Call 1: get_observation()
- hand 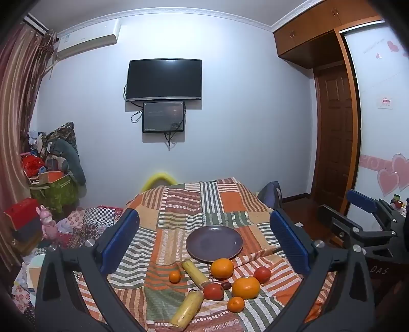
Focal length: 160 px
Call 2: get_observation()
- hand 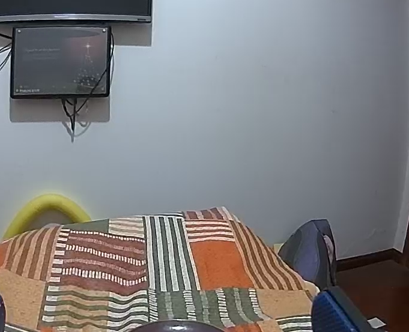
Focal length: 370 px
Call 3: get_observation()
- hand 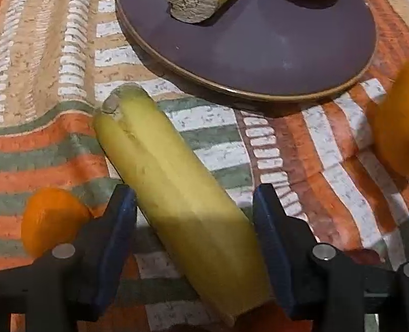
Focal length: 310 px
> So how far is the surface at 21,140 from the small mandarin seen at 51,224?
roughly 0.07m
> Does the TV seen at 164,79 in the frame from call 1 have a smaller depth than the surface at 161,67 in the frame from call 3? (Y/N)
N
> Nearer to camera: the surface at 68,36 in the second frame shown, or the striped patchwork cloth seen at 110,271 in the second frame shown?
the striped patchwork cloth seen at 110,271 in the second frame shown
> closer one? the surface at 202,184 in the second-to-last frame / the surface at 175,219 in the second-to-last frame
the surface at 175,219 in the second-to-last frame
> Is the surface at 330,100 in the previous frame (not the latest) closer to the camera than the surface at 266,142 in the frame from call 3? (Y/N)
N
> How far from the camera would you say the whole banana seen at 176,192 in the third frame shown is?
roughly 0.12m
